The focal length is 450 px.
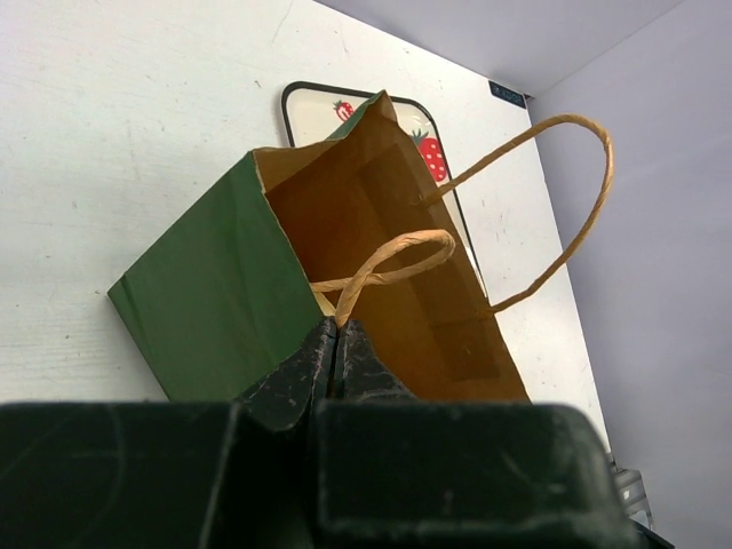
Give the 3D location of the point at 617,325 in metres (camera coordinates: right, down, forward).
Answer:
(0.467, 0.084, 0.800)

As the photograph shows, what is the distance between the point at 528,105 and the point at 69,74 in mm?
842

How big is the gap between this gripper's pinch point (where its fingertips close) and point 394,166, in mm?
138

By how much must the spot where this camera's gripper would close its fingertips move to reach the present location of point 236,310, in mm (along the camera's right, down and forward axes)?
(-59, 0, 89)

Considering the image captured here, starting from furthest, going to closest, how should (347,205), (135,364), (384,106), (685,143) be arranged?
(685,143), (135,364), (347,205), (384,106)

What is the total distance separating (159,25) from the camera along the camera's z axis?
1.590ft

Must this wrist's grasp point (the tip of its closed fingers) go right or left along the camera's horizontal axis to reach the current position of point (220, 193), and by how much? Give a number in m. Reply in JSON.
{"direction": "left", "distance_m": 0.061}

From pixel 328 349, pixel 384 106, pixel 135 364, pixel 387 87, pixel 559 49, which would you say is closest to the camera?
pixel 328 349

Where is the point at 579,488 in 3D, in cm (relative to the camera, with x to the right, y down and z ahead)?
(1.5, 1.4, 3.0)

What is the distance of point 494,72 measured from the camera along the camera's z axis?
0.841 metres

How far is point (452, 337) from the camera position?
0.266 metres

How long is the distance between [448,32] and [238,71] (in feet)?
1.270

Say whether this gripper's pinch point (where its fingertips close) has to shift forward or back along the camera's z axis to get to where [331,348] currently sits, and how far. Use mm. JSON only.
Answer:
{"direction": "back", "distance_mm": 34}

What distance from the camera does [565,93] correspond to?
880 millimetres

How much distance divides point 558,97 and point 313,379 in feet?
3.206

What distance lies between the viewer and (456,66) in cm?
79.5

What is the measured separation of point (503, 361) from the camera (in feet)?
0.818

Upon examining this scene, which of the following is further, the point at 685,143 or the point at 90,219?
the point at 685,143

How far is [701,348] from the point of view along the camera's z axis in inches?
27.56

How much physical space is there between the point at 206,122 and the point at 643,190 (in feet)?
2.348

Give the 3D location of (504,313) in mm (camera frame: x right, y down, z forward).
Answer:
(227, 54, 689)

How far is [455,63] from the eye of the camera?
2.616 feet

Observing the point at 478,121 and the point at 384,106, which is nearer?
the point at 384,106

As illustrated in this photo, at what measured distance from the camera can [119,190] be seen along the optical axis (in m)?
0.418

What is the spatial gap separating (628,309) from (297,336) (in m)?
0.773

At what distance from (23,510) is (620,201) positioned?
3.032ft
